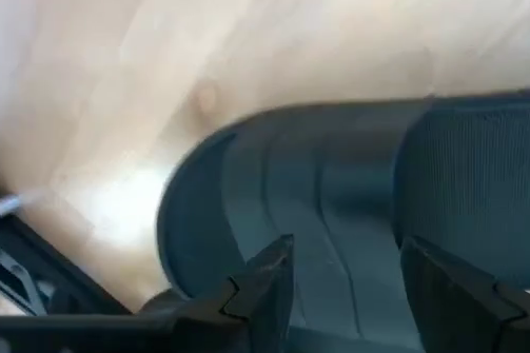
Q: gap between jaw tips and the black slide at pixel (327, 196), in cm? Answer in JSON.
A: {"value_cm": 2.2}
